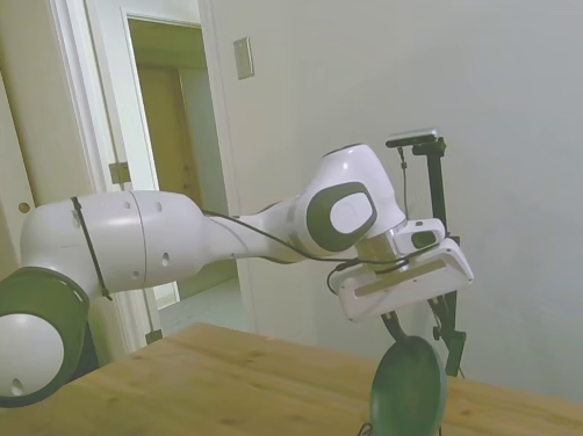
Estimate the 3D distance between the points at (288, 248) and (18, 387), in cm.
38.2
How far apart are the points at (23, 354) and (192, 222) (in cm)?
20.8
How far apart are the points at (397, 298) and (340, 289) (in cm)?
8.6
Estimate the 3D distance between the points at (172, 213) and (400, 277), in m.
0.365
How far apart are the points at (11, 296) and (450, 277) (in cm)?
54.8
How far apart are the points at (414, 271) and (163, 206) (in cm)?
38.3
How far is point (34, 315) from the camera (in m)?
0.374
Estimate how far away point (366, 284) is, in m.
0.697
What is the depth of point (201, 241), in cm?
50.3
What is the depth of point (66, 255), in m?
0.433
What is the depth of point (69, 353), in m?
0.390
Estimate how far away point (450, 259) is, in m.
0.642
